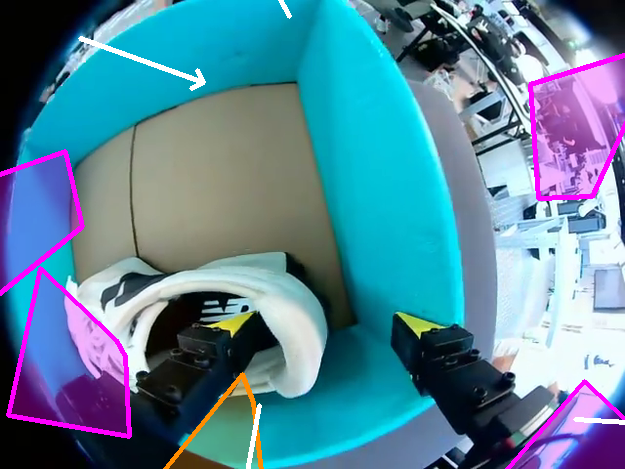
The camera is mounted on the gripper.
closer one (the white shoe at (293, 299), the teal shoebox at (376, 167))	The white shoe
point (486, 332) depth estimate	0.29 metres
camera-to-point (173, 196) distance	0.16 metres
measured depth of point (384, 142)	0.10 metres
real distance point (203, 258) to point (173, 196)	0.07 metres
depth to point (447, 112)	0.29 metres
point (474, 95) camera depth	1.60 metres
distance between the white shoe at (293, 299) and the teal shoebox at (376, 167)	0.09 metres
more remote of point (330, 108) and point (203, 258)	Point (203, 258)
